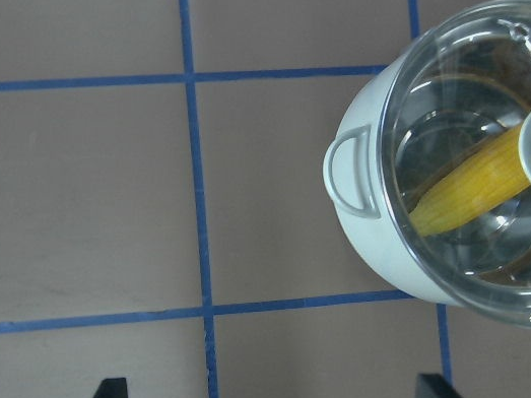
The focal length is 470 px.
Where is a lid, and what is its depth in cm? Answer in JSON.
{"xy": [475, 78], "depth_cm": 41.9}
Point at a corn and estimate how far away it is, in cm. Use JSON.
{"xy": [490, 176], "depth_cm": 39.5}
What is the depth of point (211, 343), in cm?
46.2
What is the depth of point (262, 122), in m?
0.480
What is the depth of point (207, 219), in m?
0.469
